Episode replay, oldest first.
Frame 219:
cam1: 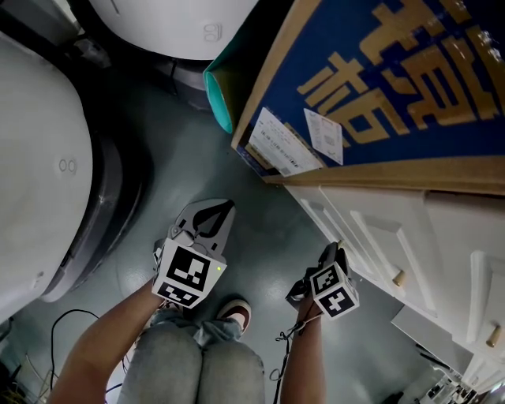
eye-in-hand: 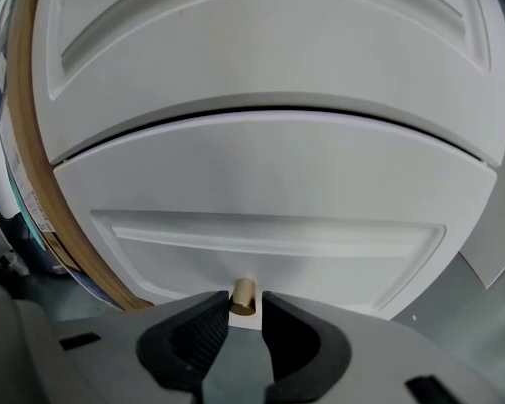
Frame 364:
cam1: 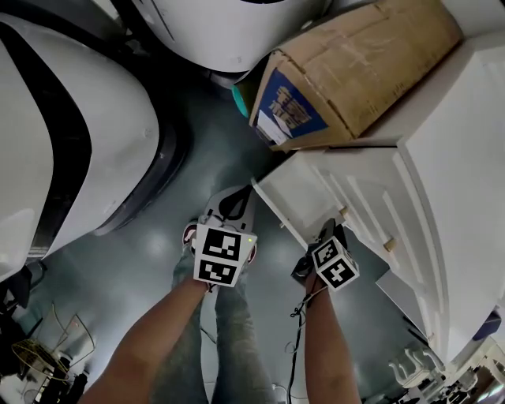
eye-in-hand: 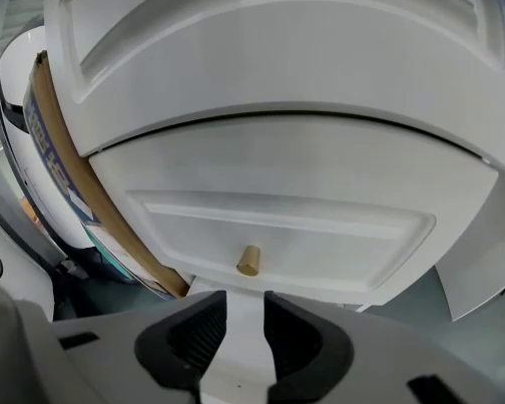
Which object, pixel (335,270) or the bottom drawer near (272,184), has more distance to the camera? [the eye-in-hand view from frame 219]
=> pixel (335,270)
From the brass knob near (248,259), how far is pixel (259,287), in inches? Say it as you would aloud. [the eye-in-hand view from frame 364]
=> four inches
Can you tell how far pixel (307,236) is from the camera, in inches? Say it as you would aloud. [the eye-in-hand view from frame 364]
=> four inches
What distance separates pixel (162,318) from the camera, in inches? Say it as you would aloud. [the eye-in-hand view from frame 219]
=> two inches
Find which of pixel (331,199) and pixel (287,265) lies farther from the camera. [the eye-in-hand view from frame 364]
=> pixel (287,265)
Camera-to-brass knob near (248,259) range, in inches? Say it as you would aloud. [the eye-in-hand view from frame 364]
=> five inches
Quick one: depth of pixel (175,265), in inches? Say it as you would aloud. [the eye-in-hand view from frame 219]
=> four inches
